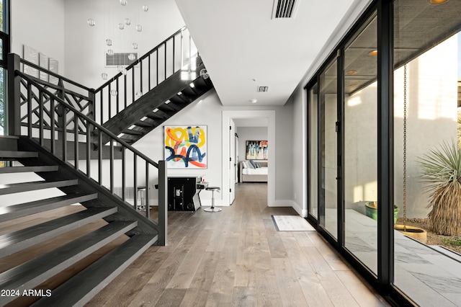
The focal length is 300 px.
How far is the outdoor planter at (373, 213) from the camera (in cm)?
264.6
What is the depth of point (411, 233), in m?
2.020
